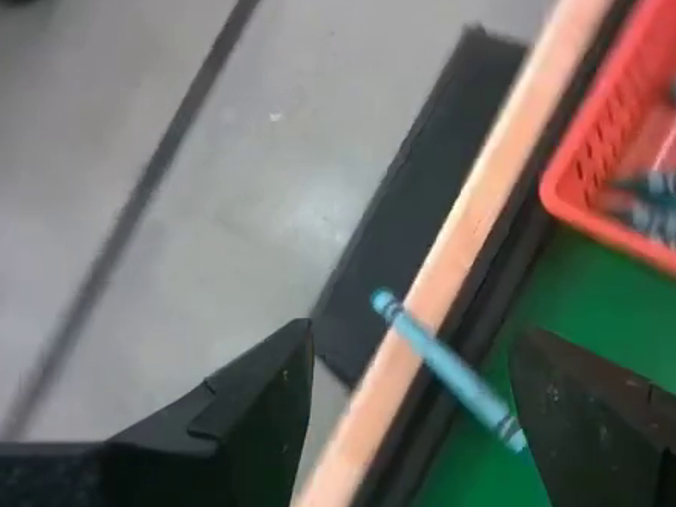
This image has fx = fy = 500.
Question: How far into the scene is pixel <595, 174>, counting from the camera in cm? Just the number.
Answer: 17.9

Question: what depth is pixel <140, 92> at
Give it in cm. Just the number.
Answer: 152.7

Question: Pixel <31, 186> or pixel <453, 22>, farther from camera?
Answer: pixel <31, 186>

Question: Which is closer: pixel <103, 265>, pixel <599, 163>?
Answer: pixel <599, 163>

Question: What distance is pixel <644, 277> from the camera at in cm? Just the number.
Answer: 18.6

